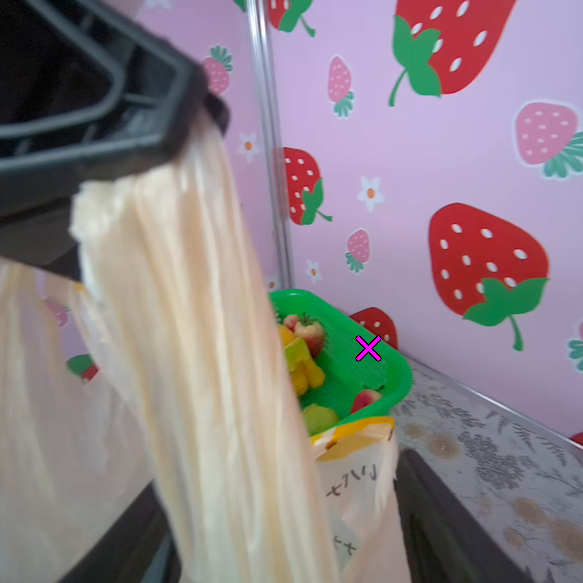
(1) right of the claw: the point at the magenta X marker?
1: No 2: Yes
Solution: 2
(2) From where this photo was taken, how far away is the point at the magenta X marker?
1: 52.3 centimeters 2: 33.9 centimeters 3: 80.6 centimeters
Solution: 1
